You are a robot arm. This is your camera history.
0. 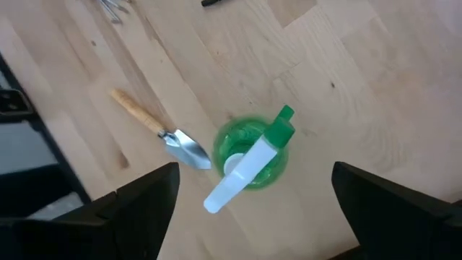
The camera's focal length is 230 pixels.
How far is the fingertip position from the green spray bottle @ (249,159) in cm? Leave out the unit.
5.6

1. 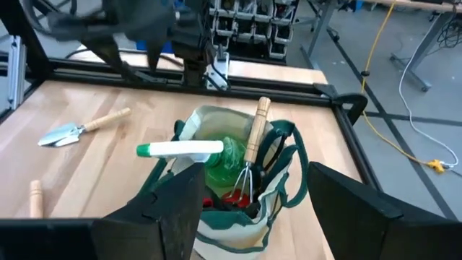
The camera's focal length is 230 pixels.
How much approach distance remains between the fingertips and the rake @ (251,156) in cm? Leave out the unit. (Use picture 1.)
19.2

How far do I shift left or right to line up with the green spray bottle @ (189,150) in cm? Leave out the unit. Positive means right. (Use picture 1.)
-5.7

